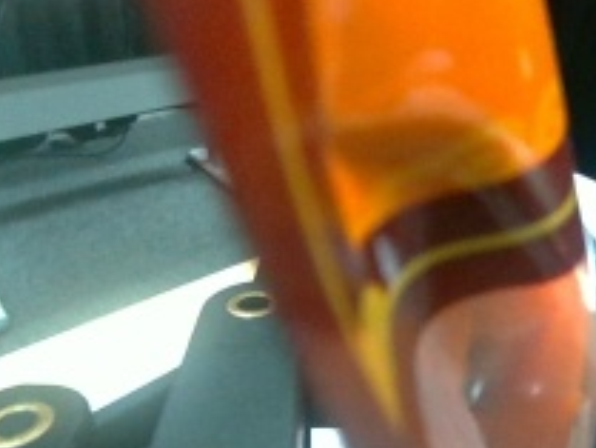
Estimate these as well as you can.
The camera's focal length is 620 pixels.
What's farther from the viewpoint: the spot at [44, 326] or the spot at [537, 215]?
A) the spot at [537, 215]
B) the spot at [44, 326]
B
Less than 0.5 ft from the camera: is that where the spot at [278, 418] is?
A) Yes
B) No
A
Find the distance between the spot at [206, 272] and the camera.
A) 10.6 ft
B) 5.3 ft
B
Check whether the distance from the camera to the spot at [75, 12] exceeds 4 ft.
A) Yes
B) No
A
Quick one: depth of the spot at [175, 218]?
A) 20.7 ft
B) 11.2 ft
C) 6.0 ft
C
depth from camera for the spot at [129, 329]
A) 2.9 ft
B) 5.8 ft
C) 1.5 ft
C
